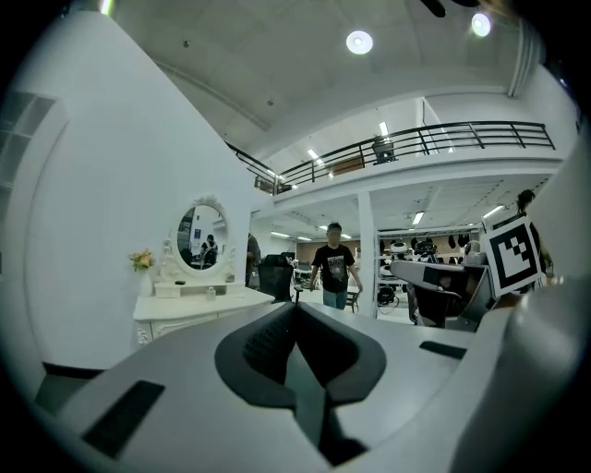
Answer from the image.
depth offset the spot at (345, 231) relative to the spot at (351, 184) (m):
3.4
foreground pick, the spot at (329, 220) vs the spot at (265, 273):
spot at (265, 273)
the spot at (374, 115) depth value (m):
3.5
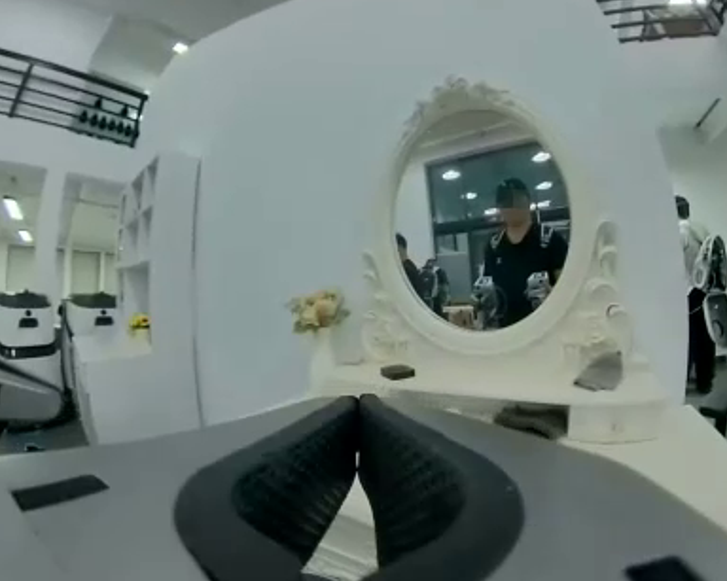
depth offset the spot at (158, 311) relative to the spot at (553, 277) (m):
0.8
foreground pick, the spot at (625, 264) vs the spot at (97, 258):
spot at (625, 264)
the spot at (574, 318) depth value (m):
0.6
